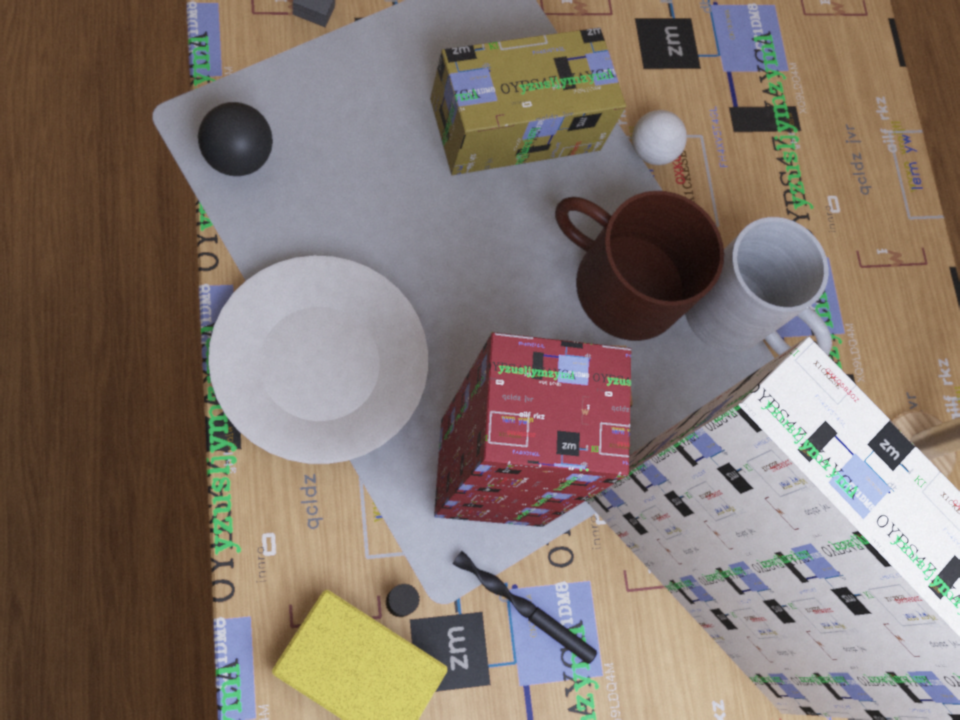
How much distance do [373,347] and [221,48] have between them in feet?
0.86

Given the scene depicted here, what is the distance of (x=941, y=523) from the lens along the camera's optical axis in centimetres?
49.1

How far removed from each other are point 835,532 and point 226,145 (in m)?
0.47

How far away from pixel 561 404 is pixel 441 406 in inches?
8.27

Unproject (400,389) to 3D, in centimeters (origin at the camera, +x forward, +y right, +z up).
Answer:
(73.9, -5.5, -2.0)

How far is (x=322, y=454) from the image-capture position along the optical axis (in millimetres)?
713

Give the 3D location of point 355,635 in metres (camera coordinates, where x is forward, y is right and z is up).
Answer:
(0.668, -0.078, -0.172)

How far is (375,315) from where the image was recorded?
0.76 metres

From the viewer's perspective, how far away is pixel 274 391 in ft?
2.40

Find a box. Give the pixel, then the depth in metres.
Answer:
[534,430], 0.550 metres

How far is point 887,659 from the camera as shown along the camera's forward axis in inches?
21.65

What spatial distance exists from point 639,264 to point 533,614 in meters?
0.27

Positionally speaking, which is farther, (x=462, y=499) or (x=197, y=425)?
(x=197, y=425)

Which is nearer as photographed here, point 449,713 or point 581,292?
point 449,713

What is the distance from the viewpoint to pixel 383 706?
0.66 m

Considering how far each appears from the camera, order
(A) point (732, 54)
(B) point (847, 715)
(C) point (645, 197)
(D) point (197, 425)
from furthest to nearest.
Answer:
(D) point (197, 425) → (A) point (732, 54) → (C) point (645, 197) → (B) point (847, 715)

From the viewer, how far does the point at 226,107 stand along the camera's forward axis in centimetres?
73.9

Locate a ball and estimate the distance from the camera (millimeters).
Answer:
(235,139), 732 millimeters

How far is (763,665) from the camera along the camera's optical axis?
2.283 feet
